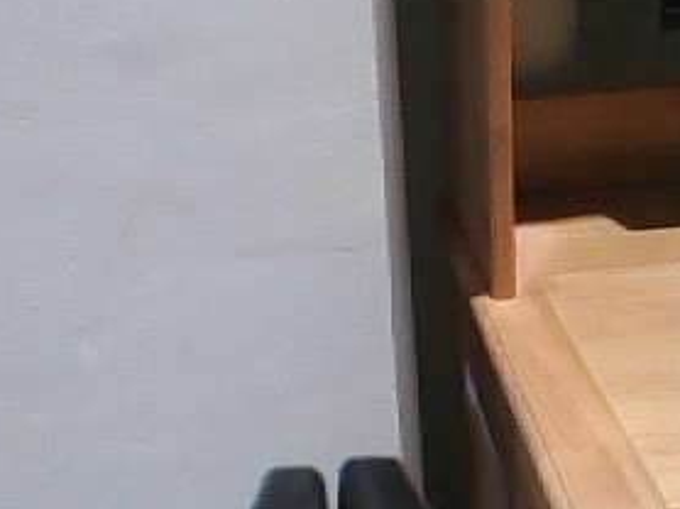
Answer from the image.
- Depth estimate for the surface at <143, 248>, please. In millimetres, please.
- 771mm, roughly.
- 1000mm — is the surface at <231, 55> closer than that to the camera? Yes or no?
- Yes
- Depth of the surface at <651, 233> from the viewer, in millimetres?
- The depth is 886mm.
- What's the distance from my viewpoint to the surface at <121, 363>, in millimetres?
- Close to 798mm.
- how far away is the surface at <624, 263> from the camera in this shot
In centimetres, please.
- 83.5cm from the camera.
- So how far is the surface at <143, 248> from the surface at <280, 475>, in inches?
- Straight line: 26.4in.
